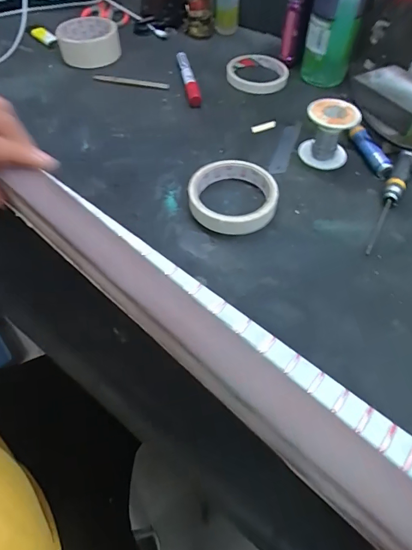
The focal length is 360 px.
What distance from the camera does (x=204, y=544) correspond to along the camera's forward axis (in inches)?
31.14

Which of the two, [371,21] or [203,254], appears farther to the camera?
[371,21]

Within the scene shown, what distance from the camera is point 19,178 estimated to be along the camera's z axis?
26.9cm

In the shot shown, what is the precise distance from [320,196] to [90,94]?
14.14 inches

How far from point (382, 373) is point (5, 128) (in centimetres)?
34.1

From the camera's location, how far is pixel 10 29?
2.073 ft

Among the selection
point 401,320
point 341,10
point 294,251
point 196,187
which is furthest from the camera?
point 341,10

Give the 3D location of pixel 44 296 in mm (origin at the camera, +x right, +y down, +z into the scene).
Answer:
(-187, 25, 422)

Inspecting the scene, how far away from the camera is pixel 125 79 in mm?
524

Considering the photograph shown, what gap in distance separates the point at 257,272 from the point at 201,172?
133mm

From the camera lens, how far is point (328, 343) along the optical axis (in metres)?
0.287

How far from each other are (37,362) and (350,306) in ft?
1.446

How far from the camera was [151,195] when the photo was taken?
0.387m

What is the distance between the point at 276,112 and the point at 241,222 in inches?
8.88

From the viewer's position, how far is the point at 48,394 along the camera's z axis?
51.2cm

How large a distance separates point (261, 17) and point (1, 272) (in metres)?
0.593

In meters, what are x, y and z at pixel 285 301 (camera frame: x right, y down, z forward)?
(0.068, 0.022, 0.311)

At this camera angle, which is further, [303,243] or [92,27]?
[92,27]

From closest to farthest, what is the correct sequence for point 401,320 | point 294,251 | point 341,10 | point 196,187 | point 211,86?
point 401,320
point 294,251
point 196,187
point 341,10
point 211,86

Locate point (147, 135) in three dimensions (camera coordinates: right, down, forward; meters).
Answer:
(-0.074, -0.175, 0.452)

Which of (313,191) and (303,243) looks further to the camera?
(313,191)

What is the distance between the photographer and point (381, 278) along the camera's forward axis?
0.330 meters

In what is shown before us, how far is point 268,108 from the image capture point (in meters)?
0.490
